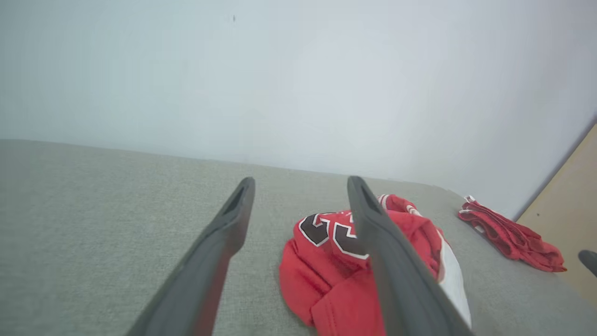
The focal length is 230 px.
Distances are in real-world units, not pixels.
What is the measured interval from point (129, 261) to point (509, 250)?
576 mm

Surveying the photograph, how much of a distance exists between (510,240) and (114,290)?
22.97 inches

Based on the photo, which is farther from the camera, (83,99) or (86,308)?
(83,99)

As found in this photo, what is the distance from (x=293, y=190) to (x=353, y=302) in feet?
0.745

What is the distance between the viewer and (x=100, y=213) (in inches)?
9.59

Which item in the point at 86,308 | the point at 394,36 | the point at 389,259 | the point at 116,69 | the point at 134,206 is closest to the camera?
the point at 389,259

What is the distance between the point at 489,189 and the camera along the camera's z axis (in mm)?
930

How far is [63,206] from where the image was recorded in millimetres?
237

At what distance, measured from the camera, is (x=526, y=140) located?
81.9 cm

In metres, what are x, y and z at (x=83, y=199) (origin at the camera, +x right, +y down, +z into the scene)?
(-0.253, 0.025, 0.253)

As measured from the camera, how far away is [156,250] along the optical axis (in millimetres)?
224

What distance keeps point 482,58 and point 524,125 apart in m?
0.367

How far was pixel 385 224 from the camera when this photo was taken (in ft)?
0.262

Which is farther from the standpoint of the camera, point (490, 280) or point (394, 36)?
point (394, 36)

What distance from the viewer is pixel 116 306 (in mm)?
174

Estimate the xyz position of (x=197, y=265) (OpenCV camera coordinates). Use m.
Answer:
(-0.029, 0.025, 0.064)

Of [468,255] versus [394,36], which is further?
[394,36]

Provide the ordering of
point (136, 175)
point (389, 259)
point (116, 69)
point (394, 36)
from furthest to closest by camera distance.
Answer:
point (394, 36) > point (116, 69) > point (136, 175) > point (389, 259)

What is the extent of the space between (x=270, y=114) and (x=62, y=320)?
508mm

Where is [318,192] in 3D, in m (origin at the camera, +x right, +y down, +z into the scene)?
(0.036, 0.025, 0.419)

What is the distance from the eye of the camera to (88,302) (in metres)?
0.170

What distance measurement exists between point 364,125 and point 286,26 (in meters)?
0.329

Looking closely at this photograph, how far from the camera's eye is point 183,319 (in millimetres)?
53
